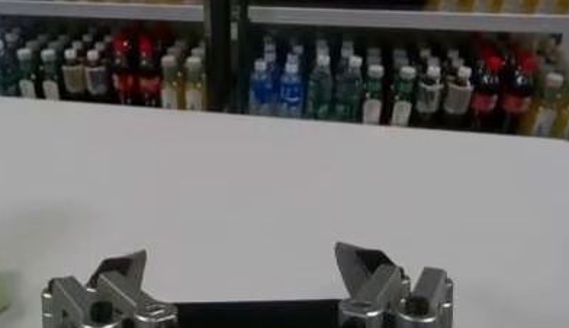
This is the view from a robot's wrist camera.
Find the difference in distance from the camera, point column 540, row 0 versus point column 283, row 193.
29.1 in.
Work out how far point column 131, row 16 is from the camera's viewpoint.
47.8 in.
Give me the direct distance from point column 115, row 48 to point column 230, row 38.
14.0 in.
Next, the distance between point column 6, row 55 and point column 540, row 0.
55.4 in.
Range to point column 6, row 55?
51.7 in.
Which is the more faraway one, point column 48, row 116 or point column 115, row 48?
Point column 115, row 48.
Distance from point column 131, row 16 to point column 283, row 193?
38.3 in.
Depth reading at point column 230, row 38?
46.1 in.
